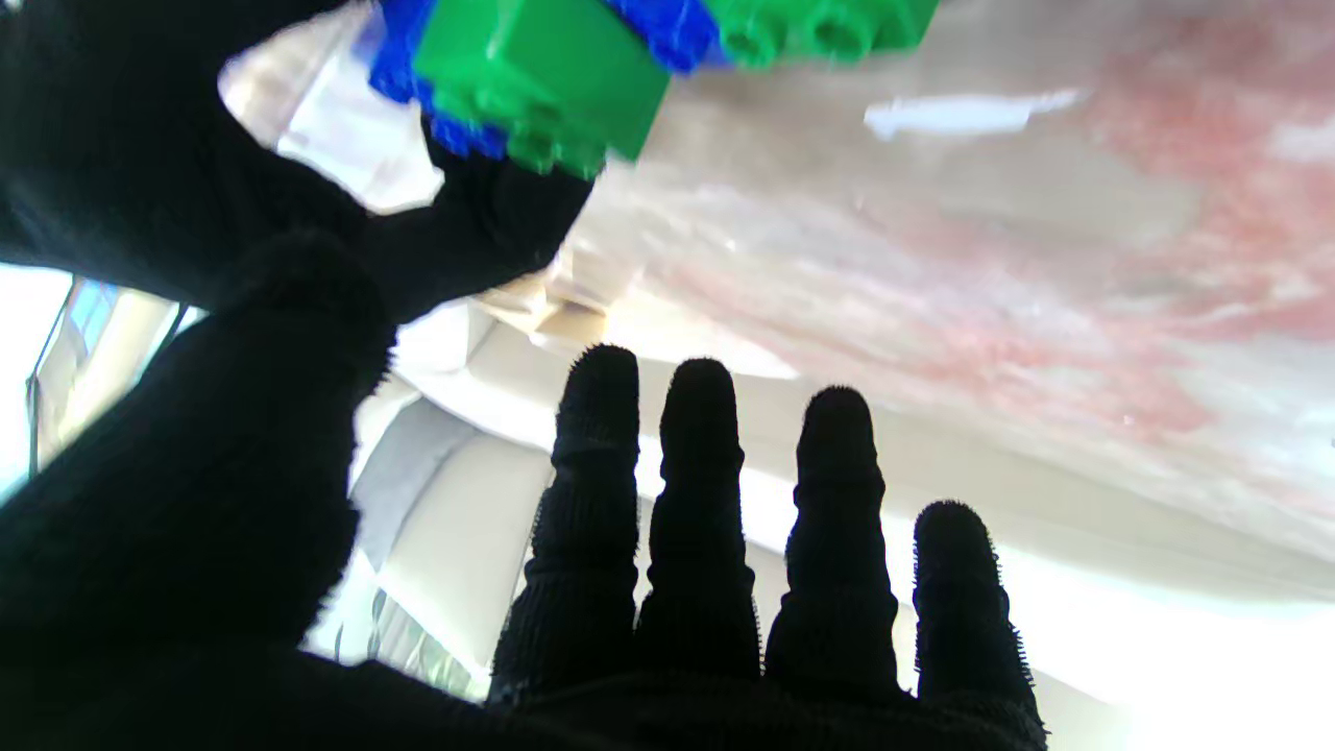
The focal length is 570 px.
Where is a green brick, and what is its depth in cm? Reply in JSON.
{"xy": [776, 29], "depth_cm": 8.6}
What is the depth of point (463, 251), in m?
0.147
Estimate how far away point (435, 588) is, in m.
0.561
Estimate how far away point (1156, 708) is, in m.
0.311
